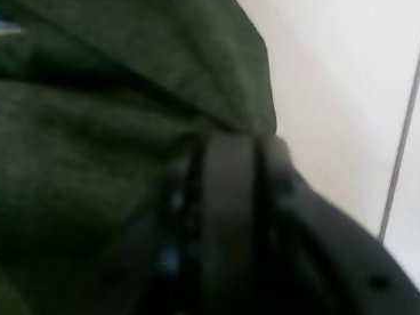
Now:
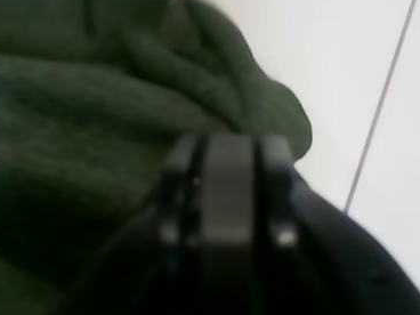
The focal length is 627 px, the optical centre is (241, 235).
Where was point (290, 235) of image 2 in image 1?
on the gripper
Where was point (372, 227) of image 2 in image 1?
out of view
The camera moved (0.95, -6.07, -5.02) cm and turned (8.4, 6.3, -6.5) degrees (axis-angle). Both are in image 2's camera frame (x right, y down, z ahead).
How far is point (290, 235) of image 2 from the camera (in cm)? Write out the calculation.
In image 1: it moves with the camera, so can't triangulate
Depth by eye ≈ 9.6 cm
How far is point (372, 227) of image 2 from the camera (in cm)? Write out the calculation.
In image 1: out of view, so can't triangulate
Depth by eye ≈ 22.7 cm
